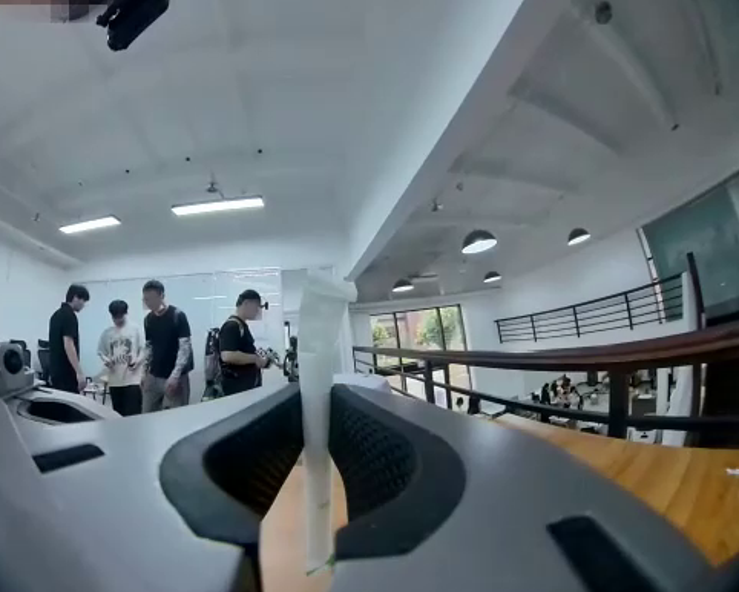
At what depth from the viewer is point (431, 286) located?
644.3 cm

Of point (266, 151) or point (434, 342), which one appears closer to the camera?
point (266, 151)

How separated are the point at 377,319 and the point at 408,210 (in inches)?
202.15

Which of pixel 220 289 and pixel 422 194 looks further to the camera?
pixel 220 289

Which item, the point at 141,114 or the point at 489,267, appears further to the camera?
the point at 489,267

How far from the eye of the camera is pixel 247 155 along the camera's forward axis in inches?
104.85

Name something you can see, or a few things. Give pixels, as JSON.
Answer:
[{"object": "straw", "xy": [322, 396]}]

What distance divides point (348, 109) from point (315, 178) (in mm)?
1270

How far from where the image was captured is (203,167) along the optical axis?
252.4 centimetres

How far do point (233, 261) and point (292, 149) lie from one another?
6.685ft

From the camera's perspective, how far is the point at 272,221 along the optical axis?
143.30 inches

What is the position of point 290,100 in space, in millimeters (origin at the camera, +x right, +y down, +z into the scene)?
(-819, -2248, 2030)

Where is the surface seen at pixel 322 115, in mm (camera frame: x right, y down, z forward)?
(-499, -2229, 2353)

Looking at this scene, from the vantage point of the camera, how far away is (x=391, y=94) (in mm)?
1550

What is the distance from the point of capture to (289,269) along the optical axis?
11.987ft

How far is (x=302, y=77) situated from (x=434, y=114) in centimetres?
176.5

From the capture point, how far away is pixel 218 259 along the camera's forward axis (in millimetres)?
3326

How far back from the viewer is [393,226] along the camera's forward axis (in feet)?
7.353
